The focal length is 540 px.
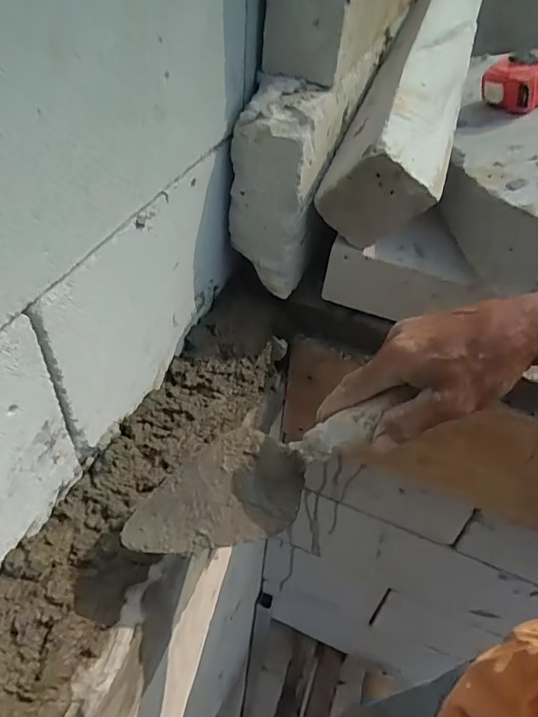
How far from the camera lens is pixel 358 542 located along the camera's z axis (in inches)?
36.73

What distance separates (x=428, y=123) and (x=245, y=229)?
0.22m

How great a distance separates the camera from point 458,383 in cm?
32.3

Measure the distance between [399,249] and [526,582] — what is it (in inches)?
22.60

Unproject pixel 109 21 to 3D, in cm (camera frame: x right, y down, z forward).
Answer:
(-9.2, -19.3, 30.7)

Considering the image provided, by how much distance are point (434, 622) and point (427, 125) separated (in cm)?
87.2

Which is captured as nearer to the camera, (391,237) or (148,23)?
(148,23)

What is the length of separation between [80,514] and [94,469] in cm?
3.8

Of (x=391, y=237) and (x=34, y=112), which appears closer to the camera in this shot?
(x=34, y=112)

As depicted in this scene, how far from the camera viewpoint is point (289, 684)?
1322mm

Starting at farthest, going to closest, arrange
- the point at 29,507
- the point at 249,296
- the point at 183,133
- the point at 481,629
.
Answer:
the point at 481,629
the point at 249,296
the point at 183,133
the point at 29,507

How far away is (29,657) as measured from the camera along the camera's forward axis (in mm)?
346

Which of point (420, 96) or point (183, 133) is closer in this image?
point (183, 133)

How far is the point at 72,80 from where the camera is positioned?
29.4 centimetres

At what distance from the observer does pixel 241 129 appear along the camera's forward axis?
0.50m

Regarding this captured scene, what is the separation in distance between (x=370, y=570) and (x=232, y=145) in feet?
2.57

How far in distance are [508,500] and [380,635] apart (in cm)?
59.7

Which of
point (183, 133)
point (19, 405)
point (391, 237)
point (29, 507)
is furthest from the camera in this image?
point (391, 237)

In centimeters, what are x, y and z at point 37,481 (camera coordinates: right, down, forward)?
(-16.5, 8.8, 38.2)

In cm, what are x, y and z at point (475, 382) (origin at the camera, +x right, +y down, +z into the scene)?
(12.4, 1.4, 32.3)

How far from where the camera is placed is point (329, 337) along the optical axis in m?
0.64

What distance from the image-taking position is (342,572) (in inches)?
40.42

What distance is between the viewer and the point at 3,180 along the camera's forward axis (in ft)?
0.89
